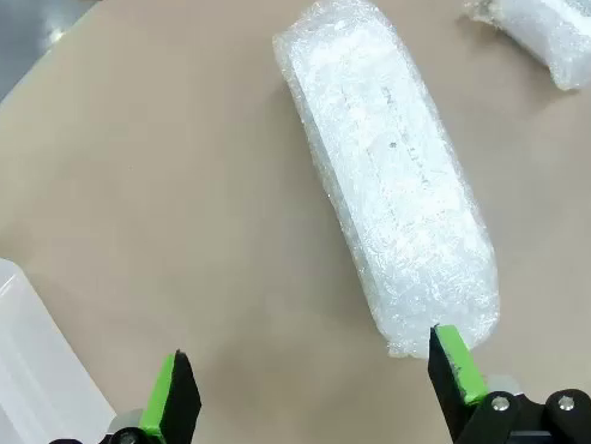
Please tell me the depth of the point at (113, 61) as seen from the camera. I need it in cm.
Approximately 29.1 cm
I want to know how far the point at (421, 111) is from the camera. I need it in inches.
Approximately 6.8 in
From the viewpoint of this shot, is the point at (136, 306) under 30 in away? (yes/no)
Yes
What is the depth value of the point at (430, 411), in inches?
Approximately 9.0 in
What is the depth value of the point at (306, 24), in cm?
Approximately 19.0 cm
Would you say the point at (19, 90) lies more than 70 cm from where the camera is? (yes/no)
No
